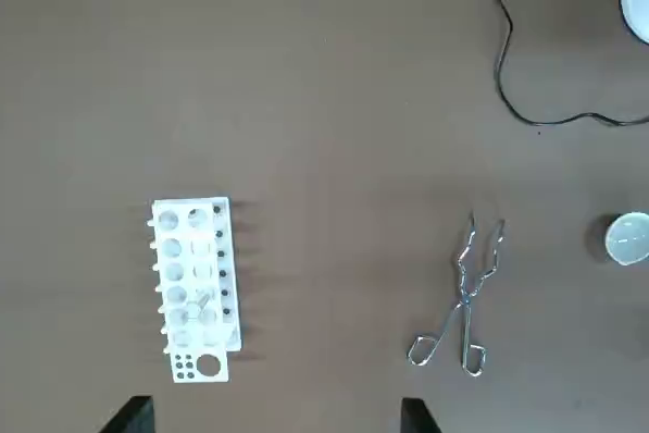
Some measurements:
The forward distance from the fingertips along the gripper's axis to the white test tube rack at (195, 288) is 0.343 meters.
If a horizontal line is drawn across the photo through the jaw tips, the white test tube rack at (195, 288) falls above it.
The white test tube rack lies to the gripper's left.
